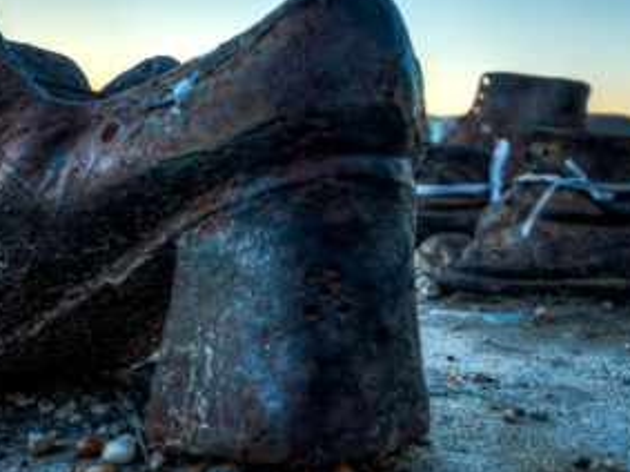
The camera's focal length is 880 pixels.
Relative to the camera, the shoe heel at <294, 328> sits at a depth of 235 mm.
